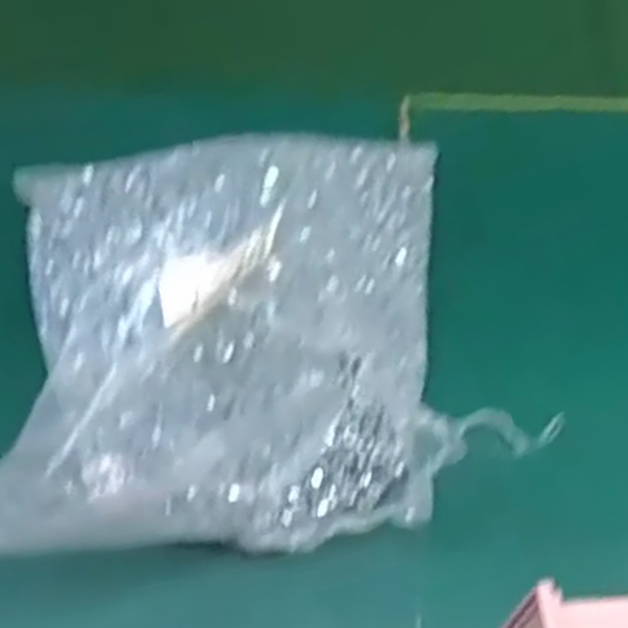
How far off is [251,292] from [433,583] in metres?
0.14

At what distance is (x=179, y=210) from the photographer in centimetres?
43.4

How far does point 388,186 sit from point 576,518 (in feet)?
0.54

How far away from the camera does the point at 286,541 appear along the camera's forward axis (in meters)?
0.37

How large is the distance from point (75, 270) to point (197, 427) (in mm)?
87

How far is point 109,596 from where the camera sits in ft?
1.25

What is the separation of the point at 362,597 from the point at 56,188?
0.23m

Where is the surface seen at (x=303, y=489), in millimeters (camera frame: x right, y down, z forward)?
(-4, 69, 390)

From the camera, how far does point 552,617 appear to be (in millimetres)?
268

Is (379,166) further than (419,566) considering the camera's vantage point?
Yes

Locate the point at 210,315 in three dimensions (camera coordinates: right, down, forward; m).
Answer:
(-0.042, 0.001, 0.406)

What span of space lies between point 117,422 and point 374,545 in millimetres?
113

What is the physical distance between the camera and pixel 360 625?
1.229 feet

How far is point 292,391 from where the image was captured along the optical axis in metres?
0.40

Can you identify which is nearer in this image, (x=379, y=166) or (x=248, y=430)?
(x=248, y=430)

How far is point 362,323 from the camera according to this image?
412 millimetres

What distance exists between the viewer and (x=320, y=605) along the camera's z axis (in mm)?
378

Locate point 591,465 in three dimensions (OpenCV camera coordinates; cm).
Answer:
(11.7, 6.4, 41.4)

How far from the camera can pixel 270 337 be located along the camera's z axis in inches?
16.01

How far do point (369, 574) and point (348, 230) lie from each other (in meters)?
0.14
